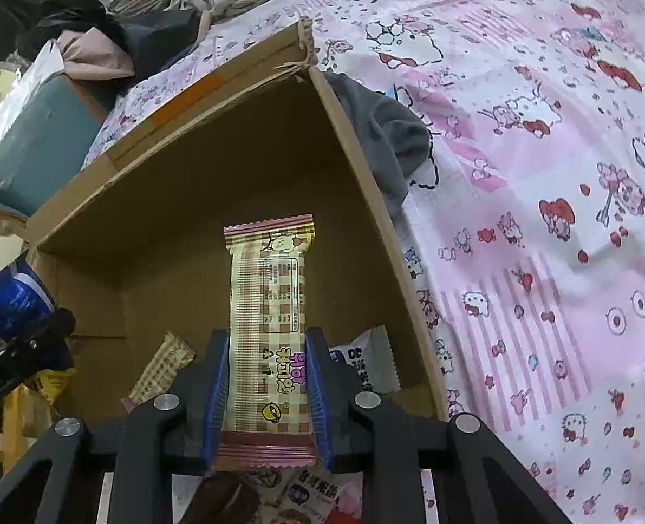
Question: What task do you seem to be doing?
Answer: Moving a wrapped snack bar

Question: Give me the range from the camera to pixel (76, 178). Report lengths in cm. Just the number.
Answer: 29.3

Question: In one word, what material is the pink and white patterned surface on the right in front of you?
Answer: Fabric

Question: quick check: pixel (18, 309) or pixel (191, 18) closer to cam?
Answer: pixel (18, 309)

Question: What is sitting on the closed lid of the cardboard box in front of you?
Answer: Nothing; the box is open.

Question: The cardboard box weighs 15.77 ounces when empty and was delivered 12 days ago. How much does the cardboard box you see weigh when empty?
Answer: The cardboard box weighs 15.77 ounces when empty.

